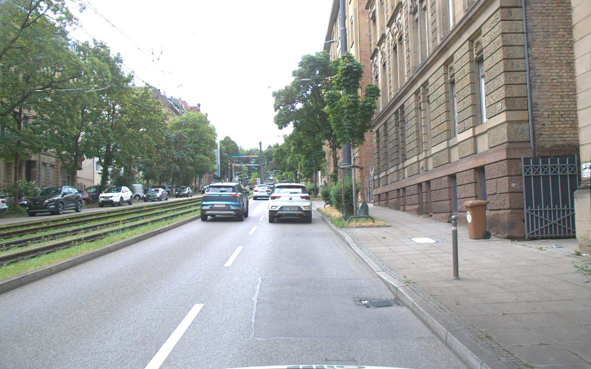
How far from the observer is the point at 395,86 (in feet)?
80.4

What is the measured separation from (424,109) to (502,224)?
26.3 feet

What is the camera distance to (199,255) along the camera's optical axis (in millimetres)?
10831

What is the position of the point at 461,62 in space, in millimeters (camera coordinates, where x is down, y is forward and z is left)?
(-3457, 15164, -4913)

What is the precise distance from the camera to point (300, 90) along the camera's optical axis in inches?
1030

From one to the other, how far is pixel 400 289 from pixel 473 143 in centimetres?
839

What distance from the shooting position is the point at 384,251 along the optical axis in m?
10.9

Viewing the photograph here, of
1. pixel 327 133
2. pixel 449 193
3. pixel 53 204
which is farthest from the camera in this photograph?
pixel 53 204

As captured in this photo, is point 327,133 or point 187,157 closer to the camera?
point 327,133

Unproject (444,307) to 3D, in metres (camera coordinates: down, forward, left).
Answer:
(1.40, 5.76, -1.67)

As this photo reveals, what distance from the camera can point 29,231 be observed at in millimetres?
16134

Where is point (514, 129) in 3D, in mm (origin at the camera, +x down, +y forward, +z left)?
(-1198, 12048, -5194)

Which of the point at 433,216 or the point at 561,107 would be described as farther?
the point at 433,216

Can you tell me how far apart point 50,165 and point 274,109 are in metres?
32.1

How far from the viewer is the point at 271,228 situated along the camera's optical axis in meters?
17.1

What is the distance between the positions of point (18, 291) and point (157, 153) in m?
51.9

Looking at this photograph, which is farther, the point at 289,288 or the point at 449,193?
the point at 449,193

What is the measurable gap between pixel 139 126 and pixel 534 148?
49188 mm

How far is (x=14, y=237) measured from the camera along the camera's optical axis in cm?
1495

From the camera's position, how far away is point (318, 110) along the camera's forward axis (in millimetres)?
26216

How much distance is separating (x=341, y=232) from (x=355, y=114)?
5098 millimetres

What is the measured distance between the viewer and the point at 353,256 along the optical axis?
10642mm

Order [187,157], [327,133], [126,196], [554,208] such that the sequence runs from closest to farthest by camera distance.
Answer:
1. [554,208]
2. [327,133]
3. [126,196]
4. [187,157]
